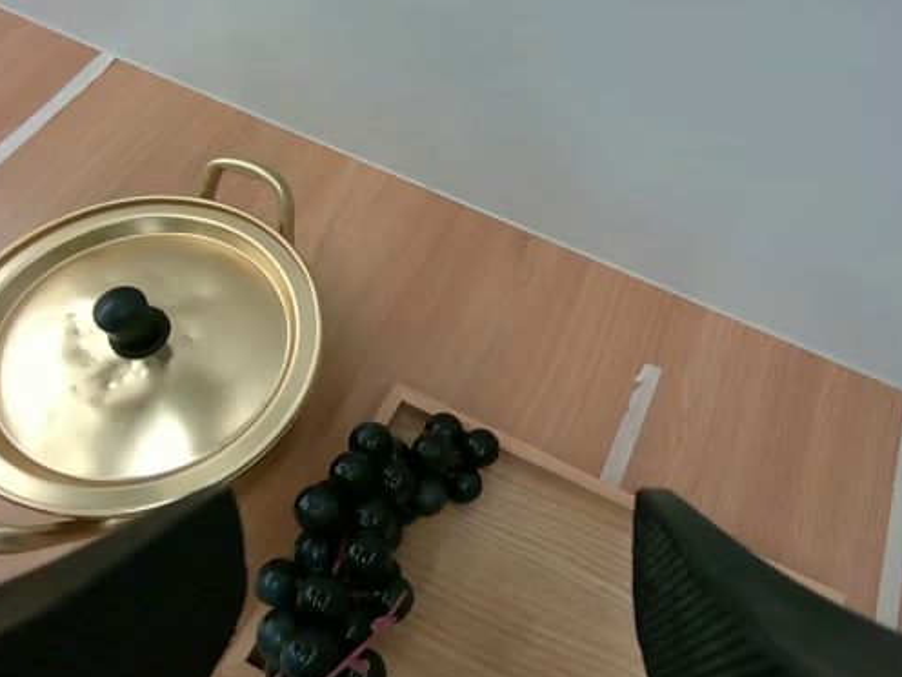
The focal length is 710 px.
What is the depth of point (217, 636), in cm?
10.7
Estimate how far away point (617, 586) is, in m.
0.363
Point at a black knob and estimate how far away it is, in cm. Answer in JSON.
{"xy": [135, 324], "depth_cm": 31.2}
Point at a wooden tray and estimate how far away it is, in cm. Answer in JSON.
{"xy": [515, 657], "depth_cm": 34.1}
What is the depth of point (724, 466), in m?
0.412
